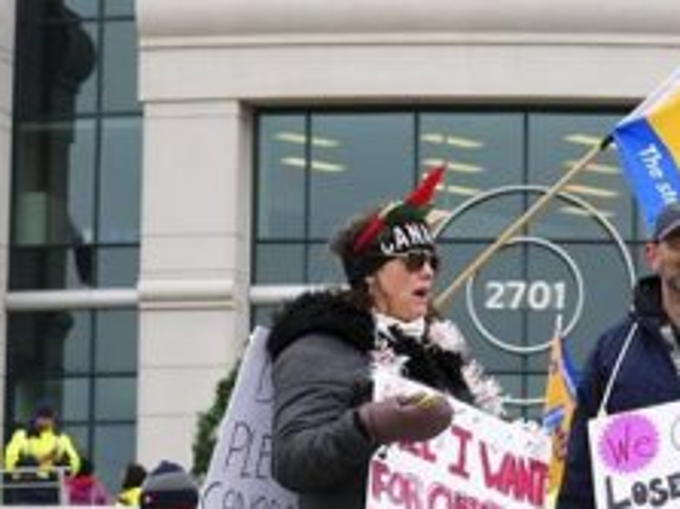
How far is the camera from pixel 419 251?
913 centimetres

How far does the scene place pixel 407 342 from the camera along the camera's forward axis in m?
9.19

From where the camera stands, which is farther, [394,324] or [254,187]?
[254,187]

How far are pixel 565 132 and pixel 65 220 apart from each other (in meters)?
6.98

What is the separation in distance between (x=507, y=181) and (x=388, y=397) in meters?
34.5

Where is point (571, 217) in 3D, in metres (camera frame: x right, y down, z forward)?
(3.04, -0.48, 42.99)

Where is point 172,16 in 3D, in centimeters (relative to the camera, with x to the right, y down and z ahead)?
(-221, -315, 4358)

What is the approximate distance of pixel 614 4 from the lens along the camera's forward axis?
1687 inches

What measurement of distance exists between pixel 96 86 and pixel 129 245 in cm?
232

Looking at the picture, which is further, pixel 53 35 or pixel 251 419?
pixel 53 35

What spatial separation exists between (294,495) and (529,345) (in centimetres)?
3279

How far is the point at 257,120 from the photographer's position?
4409cm

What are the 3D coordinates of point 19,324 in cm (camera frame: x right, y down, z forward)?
(-431, 95, 4460)

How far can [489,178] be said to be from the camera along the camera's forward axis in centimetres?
4342

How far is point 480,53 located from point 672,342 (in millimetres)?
33197

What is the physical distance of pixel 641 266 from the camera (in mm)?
42723

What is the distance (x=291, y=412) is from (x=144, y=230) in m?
34.7

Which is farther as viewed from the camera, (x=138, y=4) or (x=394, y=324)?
(x=138, y=4)

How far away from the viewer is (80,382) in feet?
145

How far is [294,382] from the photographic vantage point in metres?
8.98

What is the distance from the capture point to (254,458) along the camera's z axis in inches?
385
